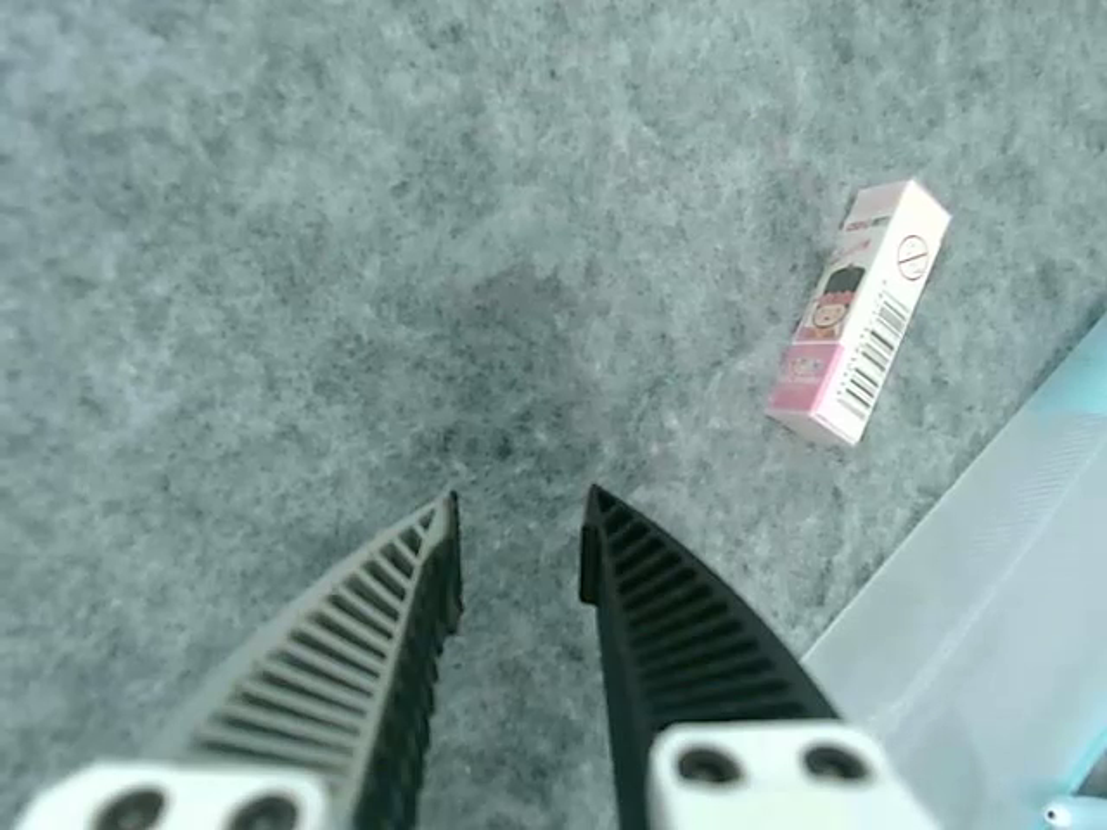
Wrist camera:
longest dimension the pink box 7.2 cm.
What gripper opening do I need for the pink box? 2.5 cm.
Say the depth of the pink box. 19.9 cm.
